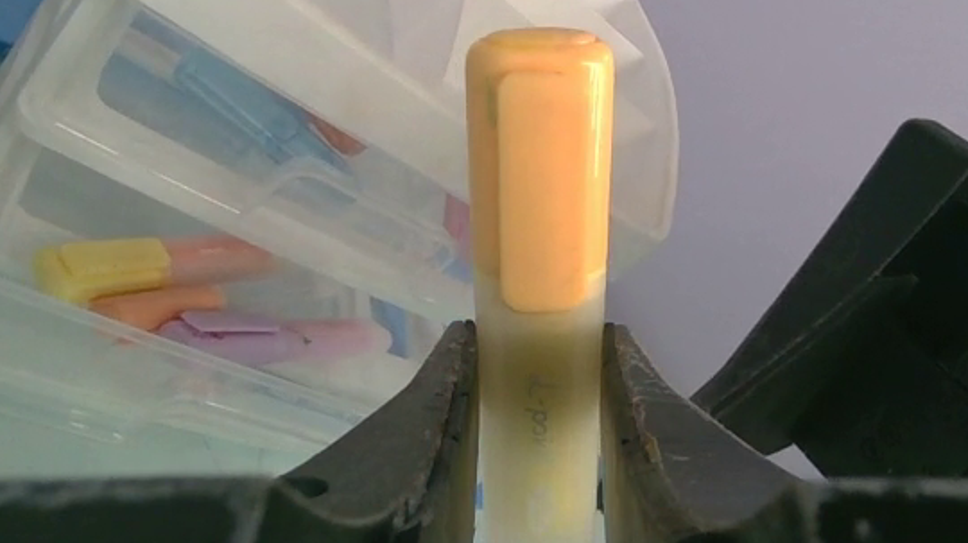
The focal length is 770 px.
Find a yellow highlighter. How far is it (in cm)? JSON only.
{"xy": [536, 68], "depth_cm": 11.3}
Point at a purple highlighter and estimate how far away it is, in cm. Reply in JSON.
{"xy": [257, 339], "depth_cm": 30.3}
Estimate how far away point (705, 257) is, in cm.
75.5
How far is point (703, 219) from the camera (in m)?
0.755
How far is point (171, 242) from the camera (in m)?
0.317
